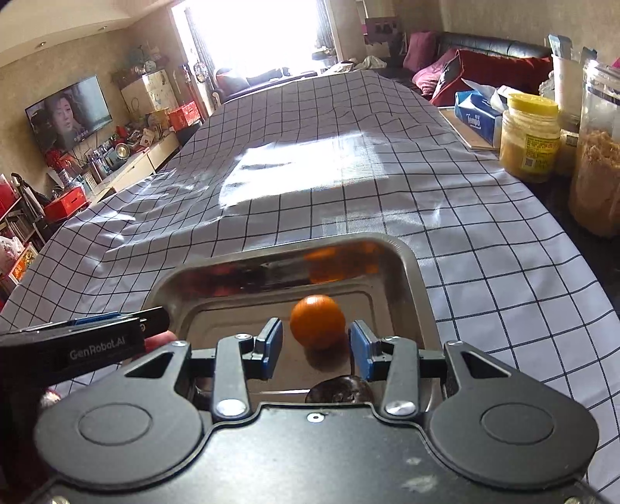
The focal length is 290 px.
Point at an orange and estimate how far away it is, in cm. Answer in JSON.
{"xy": [317, 321], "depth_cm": 17.5}
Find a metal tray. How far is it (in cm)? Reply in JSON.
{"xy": [214, 298], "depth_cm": 27.4}
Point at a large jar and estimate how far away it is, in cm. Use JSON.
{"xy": [530, 128], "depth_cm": 25.8}
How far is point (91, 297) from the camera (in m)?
0.335
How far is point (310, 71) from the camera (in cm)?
352.6
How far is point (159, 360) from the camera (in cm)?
7.3
